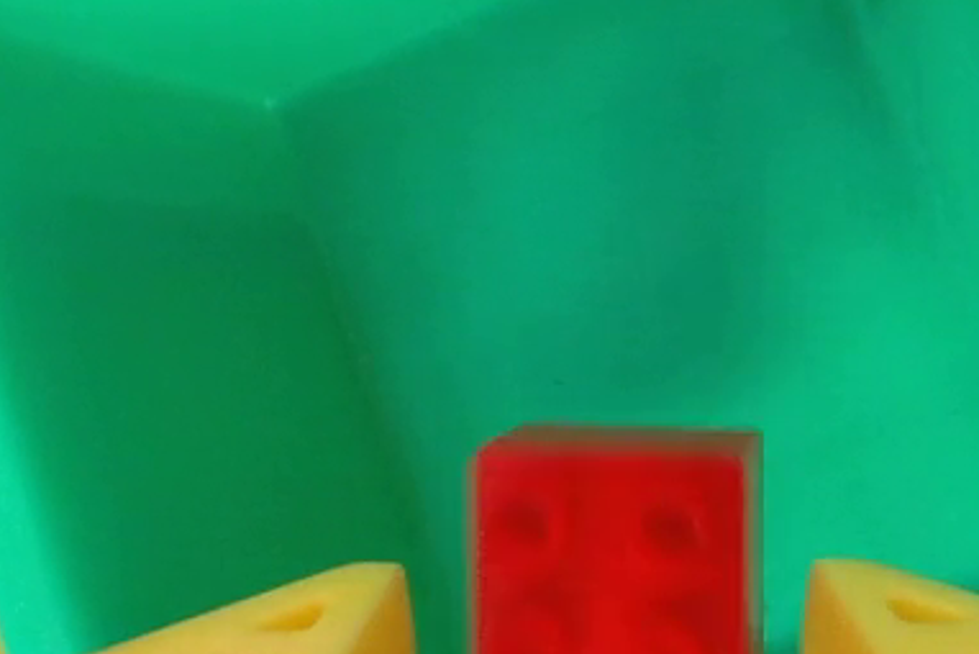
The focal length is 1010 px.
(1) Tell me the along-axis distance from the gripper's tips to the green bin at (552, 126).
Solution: 0.090 meters
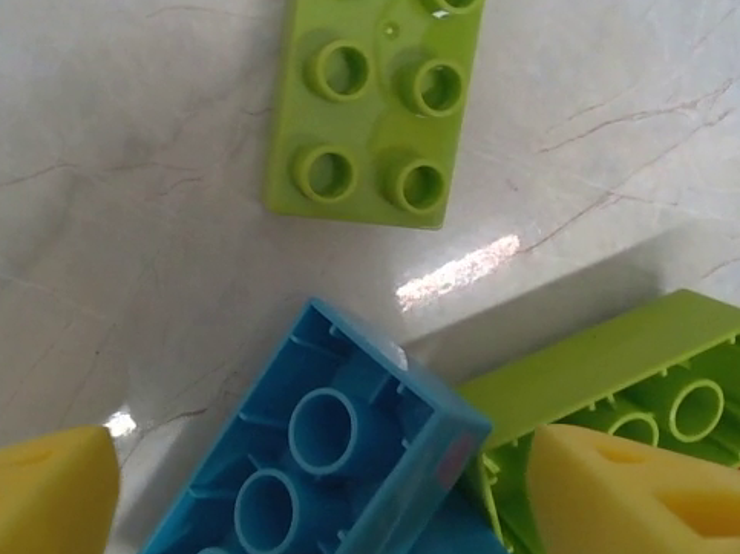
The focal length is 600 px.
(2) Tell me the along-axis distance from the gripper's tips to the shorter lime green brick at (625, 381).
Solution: 0.016 meters
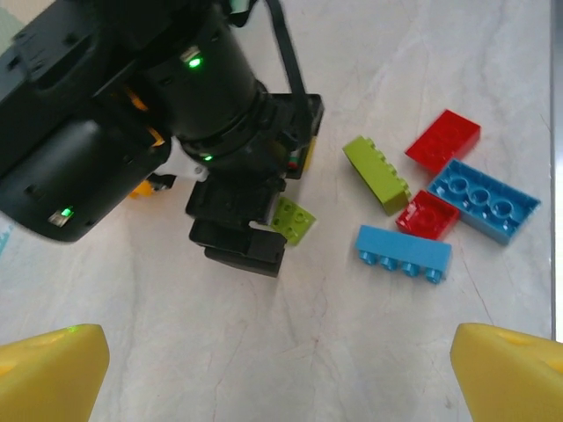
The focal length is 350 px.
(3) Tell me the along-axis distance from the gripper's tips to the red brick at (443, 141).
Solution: 0.194 meters
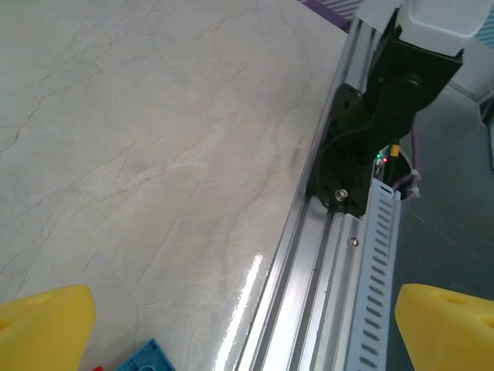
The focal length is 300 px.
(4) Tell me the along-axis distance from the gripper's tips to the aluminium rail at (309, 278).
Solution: 0.147 meters
